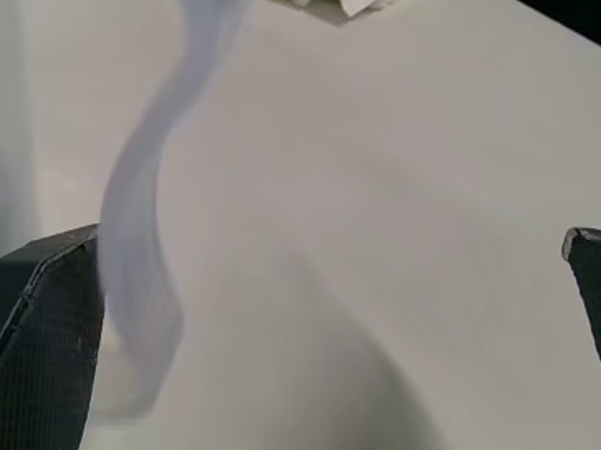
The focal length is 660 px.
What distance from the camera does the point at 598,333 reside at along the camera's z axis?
3.77 inches

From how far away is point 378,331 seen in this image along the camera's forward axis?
0.15m

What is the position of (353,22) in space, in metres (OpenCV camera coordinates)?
(0.022, -0.083, 0.269)

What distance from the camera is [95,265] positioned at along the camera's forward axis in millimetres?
87

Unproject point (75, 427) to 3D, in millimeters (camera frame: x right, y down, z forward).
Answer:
(-28, 25, 79)

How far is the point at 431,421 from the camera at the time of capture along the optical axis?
135mm

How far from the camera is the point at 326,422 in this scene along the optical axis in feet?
0.43

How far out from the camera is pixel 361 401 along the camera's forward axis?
136mm

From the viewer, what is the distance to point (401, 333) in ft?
0.49

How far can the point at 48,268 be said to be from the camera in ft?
0.24

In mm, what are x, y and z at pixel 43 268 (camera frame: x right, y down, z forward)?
(-29, 5, 72)

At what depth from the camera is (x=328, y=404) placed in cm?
13.4
